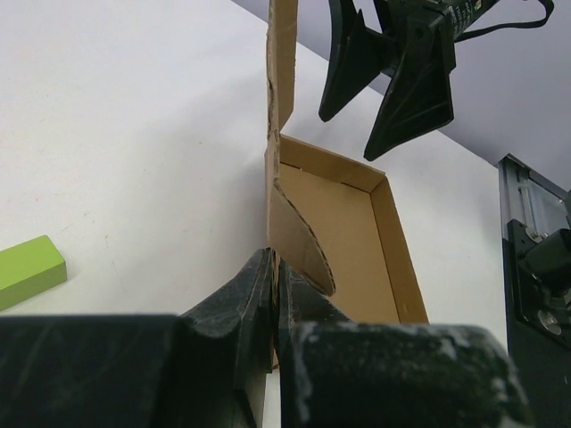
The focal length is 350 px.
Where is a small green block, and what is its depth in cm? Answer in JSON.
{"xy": [32, 267], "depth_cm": 20.4}
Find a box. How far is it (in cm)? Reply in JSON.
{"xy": [332, 218], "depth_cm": 34.8}
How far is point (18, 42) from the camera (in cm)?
36.1
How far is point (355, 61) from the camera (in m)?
0.336
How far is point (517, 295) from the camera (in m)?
0.402
